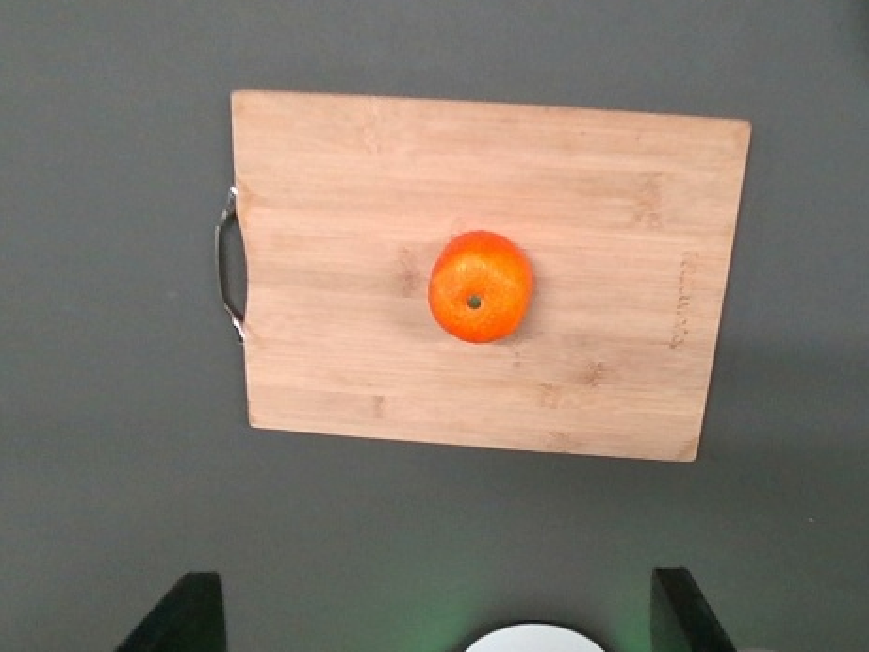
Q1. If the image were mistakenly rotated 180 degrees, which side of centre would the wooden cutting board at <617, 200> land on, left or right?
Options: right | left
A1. left

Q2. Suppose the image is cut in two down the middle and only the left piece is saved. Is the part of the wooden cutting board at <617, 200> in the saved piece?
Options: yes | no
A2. no

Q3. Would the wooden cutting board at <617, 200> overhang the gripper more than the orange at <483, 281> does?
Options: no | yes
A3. yes

